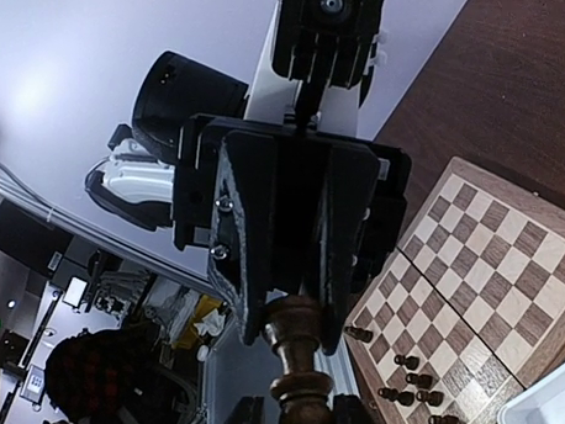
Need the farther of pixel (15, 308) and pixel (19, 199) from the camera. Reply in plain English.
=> Seen from the camera, of pixel (15, 308) and pixel (19, 199) the further one is pixel (15, 308).
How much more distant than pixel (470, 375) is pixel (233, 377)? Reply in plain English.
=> The additional distance from the camera to pixel (233, 377), beyond pixel (470, 375), is 552 mm.
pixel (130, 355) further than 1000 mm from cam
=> Yes.
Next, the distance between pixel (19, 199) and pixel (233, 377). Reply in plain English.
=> Pixel (19, 199) and pixel (233, 377) are 634 mm apart.
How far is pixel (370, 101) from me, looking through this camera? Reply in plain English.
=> The range from the camera to pixel (370, 101) is 808 mm.
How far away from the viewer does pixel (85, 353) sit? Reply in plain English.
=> Seen from the camera, pixel (85, 353) lies at a depth of 1390 mm.
